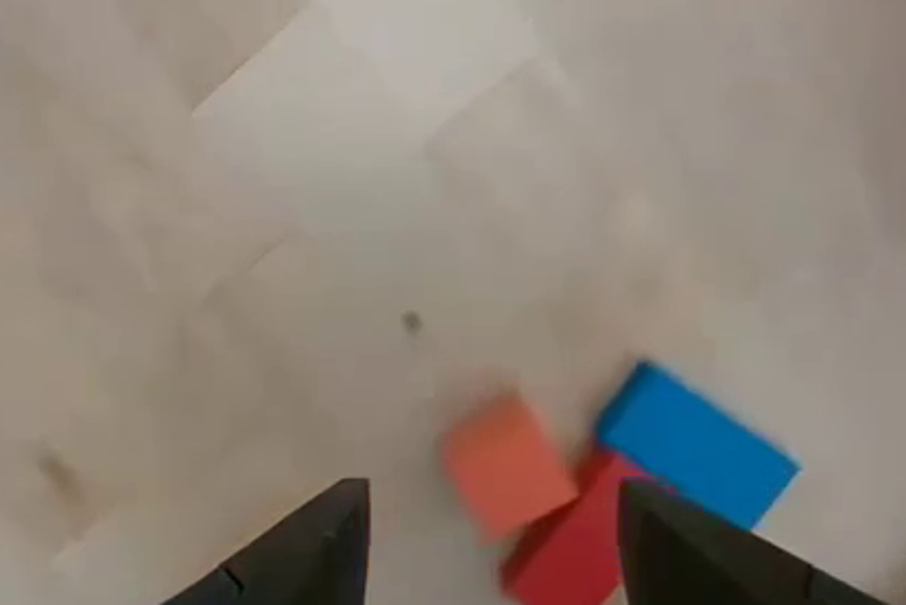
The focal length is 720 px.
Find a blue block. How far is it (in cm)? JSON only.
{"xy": [699, 444], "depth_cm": 22.2}
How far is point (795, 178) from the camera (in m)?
0.217
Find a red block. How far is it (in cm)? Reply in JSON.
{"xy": [573, 549], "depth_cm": 23.0}
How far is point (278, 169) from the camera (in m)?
0.216
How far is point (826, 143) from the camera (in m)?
0.215
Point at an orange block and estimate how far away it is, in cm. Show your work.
Location: (505, 461)
Endpoints: (459, 494), (547, 437)
Size in the image = √((547 − 459)² + (494 − 437)²) = 105 px
Physical size ≈ 3.1 cm
Distance = focal length × physical size ÷ size in the image = 720 × 3.1 ÷ 105 = 21.3 cm
